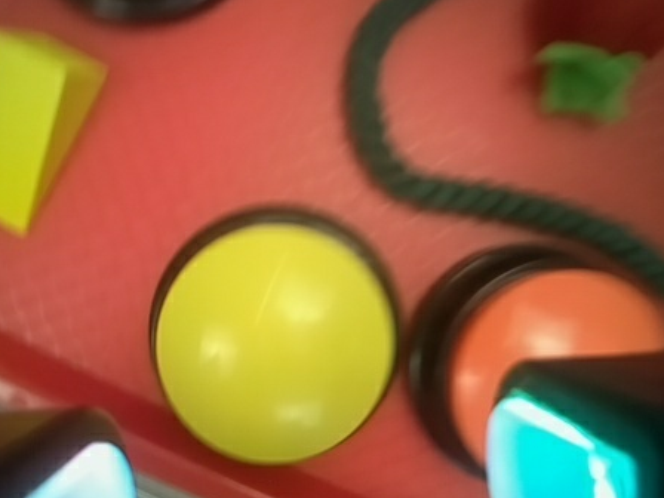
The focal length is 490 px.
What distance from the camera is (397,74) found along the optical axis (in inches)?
7.00

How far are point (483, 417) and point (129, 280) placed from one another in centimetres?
12.6

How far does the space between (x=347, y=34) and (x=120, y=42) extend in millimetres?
81

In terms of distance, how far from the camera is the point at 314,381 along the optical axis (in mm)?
141

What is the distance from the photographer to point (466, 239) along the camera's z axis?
0.588 ft

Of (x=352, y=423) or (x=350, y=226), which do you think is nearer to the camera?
(x=352, y=423)

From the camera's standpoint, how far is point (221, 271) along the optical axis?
14.0 centimetres

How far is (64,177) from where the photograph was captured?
16.7cm

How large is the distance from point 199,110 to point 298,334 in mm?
88

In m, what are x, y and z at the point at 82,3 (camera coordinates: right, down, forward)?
(-0.085, -0.084, 0.160)

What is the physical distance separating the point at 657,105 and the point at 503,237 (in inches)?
3.29

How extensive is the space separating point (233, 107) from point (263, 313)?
0.077m

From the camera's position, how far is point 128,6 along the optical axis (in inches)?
6.23

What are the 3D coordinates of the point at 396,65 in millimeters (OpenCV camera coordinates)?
(23, -66, 178)

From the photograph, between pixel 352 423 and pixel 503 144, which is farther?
pixel 503 144

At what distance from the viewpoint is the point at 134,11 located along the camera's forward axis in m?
0.159

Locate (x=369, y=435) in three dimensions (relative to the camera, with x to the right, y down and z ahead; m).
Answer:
(0.014, 0.067, 0.175)

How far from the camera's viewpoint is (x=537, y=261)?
0.523 feet

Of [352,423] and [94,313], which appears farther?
[94,313]

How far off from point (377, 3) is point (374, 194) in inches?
2.61

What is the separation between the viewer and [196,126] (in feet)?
0.561
